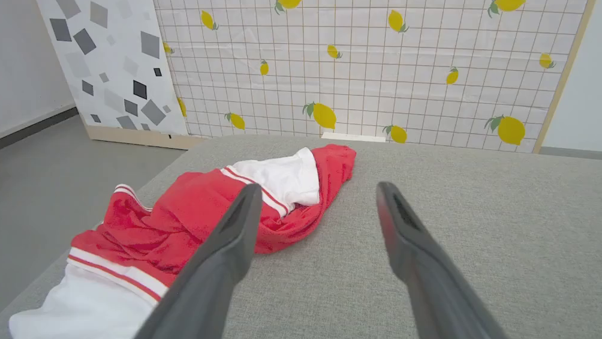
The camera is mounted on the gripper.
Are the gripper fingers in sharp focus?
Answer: No, they look blurry
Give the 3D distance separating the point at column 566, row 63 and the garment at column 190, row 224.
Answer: about 1017 mm
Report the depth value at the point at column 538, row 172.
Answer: about 386 mm
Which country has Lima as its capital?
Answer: Peru
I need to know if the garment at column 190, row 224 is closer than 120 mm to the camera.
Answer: no
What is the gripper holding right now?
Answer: Nothing
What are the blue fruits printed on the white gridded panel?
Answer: The fruits are yellow lemons, not blue
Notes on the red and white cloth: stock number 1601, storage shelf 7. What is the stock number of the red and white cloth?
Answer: The stock number of the red and white cloth is 1601.
